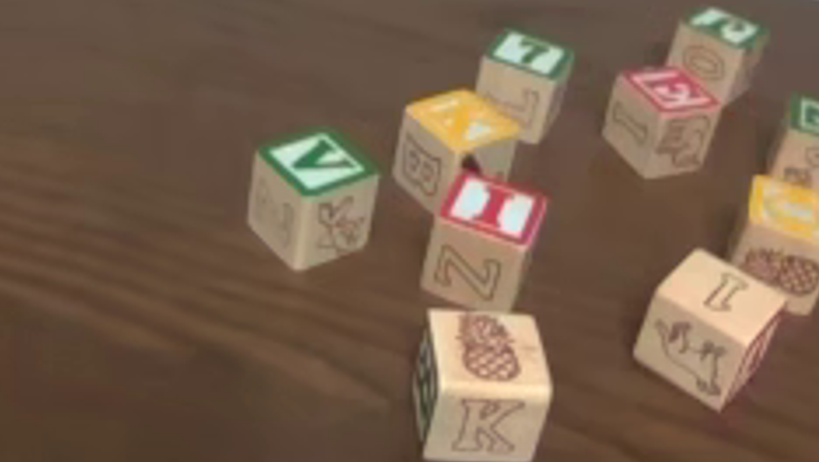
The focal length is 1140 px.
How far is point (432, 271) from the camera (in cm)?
36.2
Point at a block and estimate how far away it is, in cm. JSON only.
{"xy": [484, 362], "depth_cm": 30.0}
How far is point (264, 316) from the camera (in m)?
0.348
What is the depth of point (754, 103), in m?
0.493
